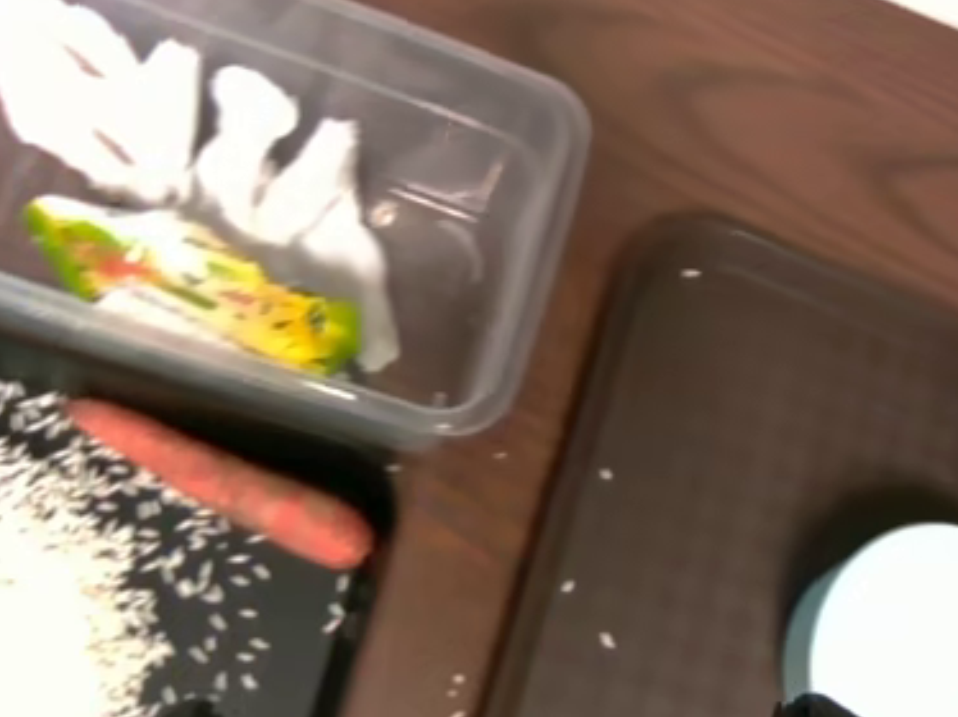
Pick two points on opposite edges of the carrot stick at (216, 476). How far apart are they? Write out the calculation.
True size ≈ 13.1 cm
Opposite edges: (70, 403), (368, 552)
Size in the image = √((368 − 70)² + (552 − 403)²) = 333 px
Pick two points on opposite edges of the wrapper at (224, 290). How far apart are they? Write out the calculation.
True size ≈ 12.7 cm
Opposite edges: (26, 222), (355, 336)
Size in the image = √((355 − 26)² + (336 − 222)²) = 348 px
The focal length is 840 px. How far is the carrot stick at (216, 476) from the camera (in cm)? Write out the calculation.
Distance = focal length × true size ÷ size in the image = 840 × 13.1 ÷ 333 = 33.0 cm
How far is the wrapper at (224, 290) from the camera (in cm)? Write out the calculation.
Distance = focal length × true size ÷ size in the image = 840 × 12.7 ÷ 348 = 30.7 cm
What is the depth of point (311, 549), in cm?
31.7
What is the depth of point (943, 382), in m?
0.402
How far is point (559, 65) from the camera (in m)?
0.405
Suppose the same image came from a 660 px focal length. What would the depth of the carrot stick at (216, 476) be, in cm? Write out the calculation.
Distance = focal length × true size ÷ size in the image = 660 × 13.1 ÷ 333 = 26.0 cm
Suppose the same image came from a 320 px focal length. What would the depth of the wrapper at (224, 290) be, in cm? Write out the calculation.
Distance = focal length × true size ÷ size in the image = 320 × 12.7 ÷ 348 = 11.7 cm
